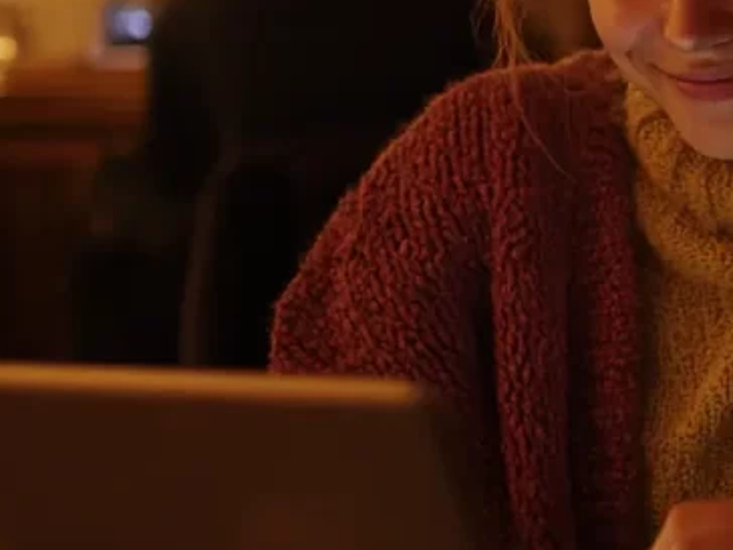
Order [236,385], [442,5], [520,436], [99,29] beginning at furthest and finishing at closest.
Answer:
[99,29], [442,5], [520,436], [236,385]

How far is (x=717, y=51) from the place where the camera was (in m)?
1.14

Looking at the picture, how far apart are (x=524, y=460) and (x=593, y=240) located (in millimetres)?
142

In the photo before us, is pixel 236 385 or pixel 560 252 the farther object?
pixel 560 252

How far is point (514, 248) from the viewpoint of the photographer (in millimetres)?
1246

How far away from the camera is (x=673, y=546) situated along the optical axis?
36.0 inches

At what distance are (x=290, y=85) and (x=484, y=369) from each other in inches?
67.6

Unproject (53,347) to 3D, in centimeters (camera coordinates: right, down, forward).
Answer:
(-56, 13, 391)

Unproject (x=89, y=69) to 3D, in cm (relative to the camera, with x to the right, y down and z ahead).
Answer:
(-72, -54, 554)

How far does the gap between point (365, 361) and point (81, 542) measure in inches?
15.6

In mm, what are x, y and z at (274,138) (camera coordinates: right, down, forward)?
(-127, -191, 2947)

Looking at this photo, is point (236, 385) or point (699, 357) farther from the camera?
point (699, 357)

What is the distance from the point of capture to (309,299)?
4.24 ft

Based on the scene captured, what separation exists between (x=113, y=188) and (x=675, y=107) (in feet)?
6.84

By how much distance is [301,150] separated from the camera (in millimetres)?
1806

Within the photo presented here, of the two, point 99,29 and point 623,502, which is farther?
point 99,29

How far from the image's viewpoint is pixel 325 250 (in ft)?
4.26

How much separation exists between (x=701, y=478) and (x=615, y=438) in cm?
6

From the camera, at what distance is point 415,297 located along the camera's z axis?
1.25 meters

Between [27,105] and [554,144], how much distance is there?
2643 mm

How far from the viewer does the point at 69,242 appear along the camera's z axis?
12.7ft

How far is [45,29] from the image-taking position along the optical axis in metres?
7.44

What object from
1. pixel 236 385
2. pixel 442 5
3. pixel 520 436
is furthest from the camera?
pixel 442 5
